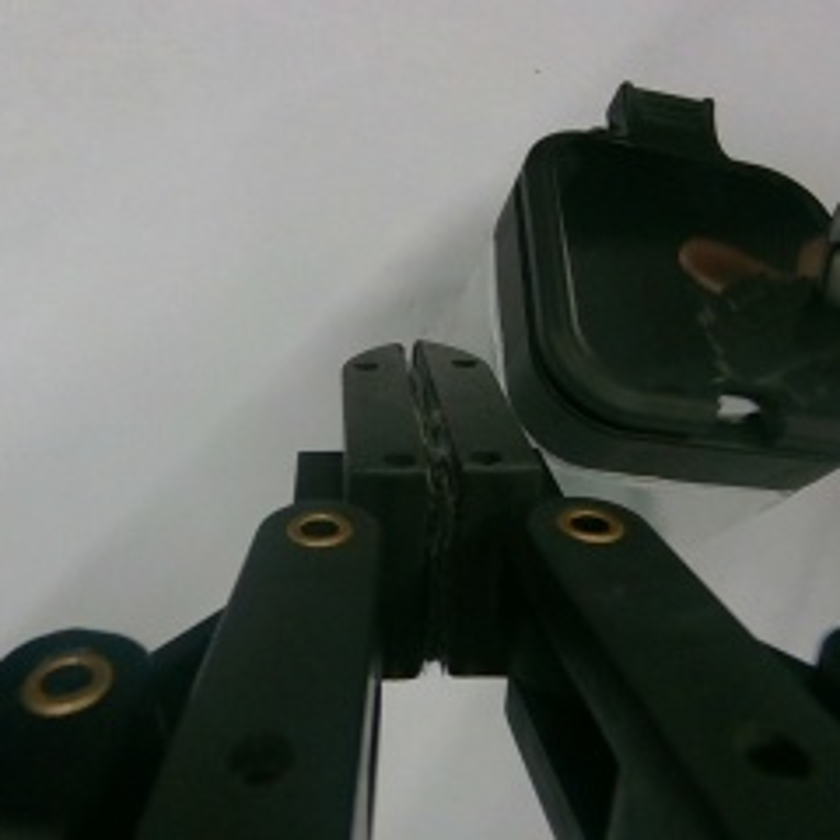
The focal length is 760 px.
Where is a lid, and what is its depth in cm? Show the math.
Position in the image: (628, 264)
Endpoints: (595, 132), (745, 486)
Size in pixels = sqrt((745 - 595)^2 + (486 - 132)^2) = 384 px
Physical size ≈ 8.2 cm
Depth = focal length * physical size / size in pixels = 760 * 8.2 / 384 = 16.2 cm
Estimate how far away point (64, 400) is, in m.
0.209
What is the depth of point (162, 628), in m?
0.184
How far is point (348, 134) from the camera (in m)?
0.282
